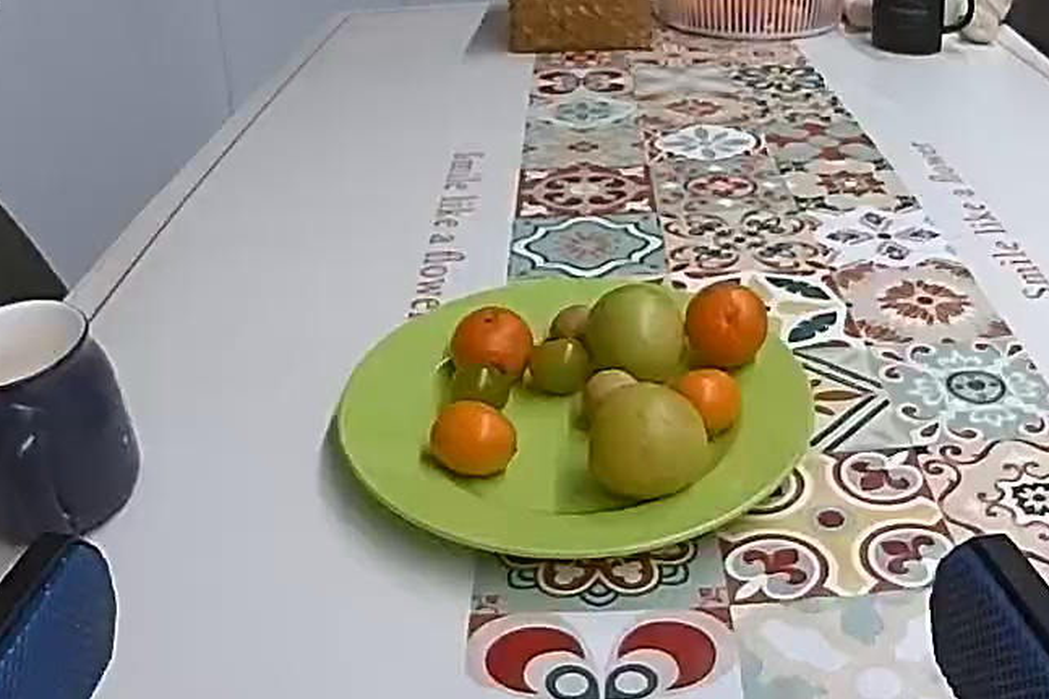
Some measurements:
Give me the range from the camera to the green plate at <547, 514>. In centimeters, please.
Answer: The camera is separated from the green plate at <547, 514> by 40.5 cm.
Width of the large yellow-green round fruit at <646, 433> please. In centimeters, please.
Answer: Width-wise, the large yellow-green round fruit at <646, 433> comes in at 5.0 cm.
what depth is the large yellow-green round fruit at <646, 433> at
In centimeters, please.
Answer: Relative to the camera, the large yellow-green round fruit at <646, 433> sits at a depth of 40.0 cm.
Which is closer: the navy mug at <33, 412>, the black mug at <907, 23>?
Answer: Of the navy mug at <33, 412> and the black mug at <907, 23>, the camera is closer to the navy mug.
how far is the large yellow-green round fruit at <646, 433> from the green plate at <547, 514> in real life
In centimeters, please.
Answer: The green plate at <547, 514> and the large yellow-green round fruit at <646, 433> sit about 5.3 cm from each other.
